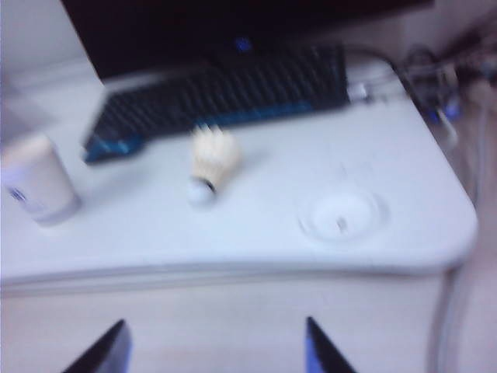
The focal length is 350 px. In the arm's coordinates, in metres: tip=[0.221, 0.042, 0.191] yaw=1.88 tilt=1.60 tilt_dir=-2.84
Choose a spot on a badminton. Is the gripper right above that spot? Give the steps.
Badminton: at (211, 165)
Going straight down, the gripper lands: below the picture
Error right in the picture ≈ -0.065 m
Error up in the picture ≈ 0.290 m
Picture right, in the arm's axes = (cos(yaw), sin(yaw)) = (cos(1.88), sin(1.88)) = (-0.304, 0.953)
Picture up, in the arm's axes = (-sin(yaw), cos(yaw)) = (-0.953, -0.304)
Move = error right * picture right + error up * picture up = -0.065 * (-0.304, 0.953) + 0.290 * (-0.953, -0.304) = (-0.257, -0.150) m
Goal = tip + move = (0.221, 0.042) + (-0.257, -0.150) = (-0.036, -0.108) m
Length of the move = sqrt((-0.257)^2 + (-0.150)^2) = 0.298 m
Lined up (within 0.02 m)? 0.298 >= 0.02, so no
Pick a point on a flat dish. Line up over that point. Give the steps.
Flat dish: at (340, 216)
Going straight down, the gripper lands: below the picture
Error right in the picture ≈ 0.058 m
Error up in the picture ≈ 0.200 m
Picture right, in the arm's axes = (cos(yaw), sin(yaw)) = (cos(1.88), sin(1.88)) = (-0.304, 0.953)
Picture up, in the arm's axes = (-sin(yaw), cos(yaw)) = (-0.953, -0.304)
Move = error right * picture right + error up * picture up = 0.058 * (-0.304, 0.953) + 0.200 * (-0.953, -0.304) = (-0.208, -0.006) m
Goal = tip + move = (0.221, 0.042) + (-0.208, -0.006) = (0.013, 0.036) m
Length of the move = sqrt((-0.208)^2 + (-0.006)^2) = 0.208 m
Lined up before the move (within 0.02 m)? 0.208 >= 0.02, so no
